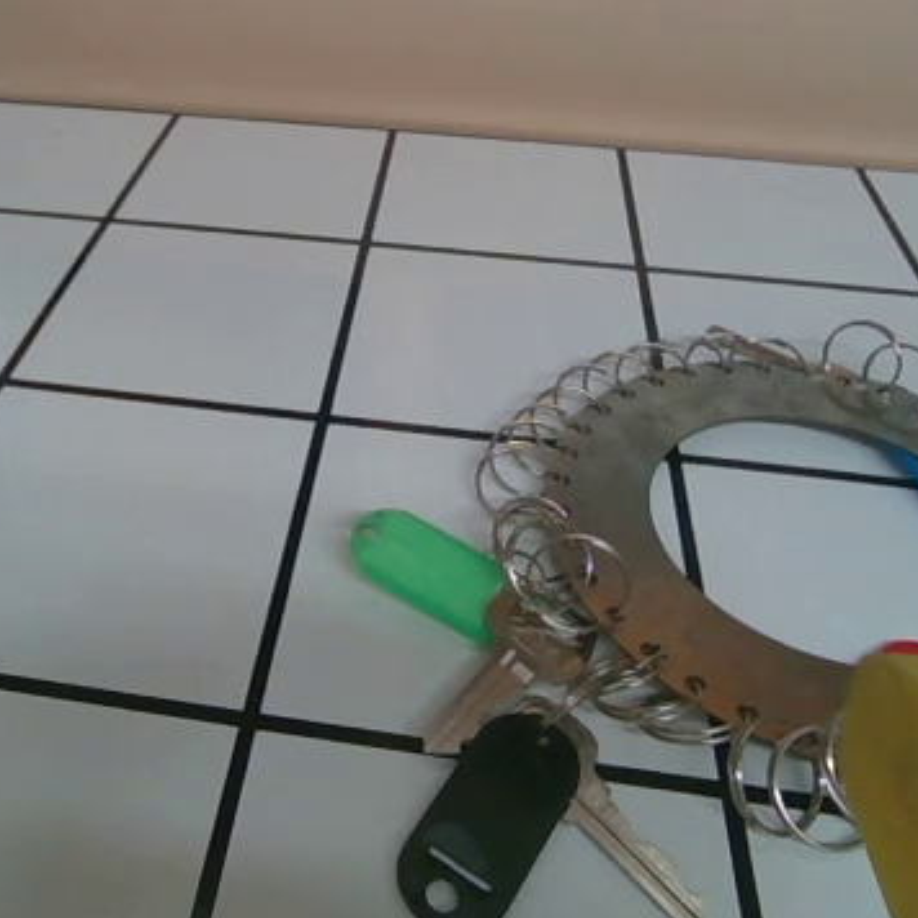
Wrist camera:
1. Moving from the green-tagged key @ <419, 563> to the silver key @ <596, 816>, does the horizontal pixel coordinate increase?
yes
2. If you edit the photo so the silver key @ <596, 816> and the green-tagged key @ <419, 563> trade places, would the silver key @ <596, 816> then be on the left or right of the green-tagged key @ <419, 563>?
left
